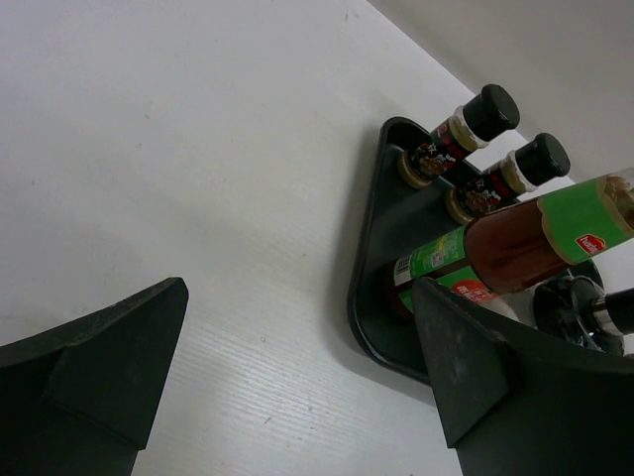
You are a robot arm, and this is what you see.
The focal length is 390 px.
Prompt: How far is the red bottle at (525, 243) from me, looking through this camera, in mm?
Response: Approximately 212 millimetres.

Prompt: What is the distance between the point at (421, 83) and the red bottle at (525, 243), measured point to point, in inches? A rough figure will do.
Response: Approximately 12 inches.

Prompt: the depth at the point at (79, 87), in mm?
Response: Approximately 236 millimetres.

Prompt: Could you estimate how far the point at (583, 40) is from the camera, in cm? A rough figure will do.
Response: Approximately 46 centimetres.

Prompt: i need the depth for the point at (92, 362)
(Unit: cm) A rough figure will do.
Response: Approximately 9 centimetres.

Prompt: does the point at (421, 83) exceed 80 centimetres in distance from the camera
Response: No.

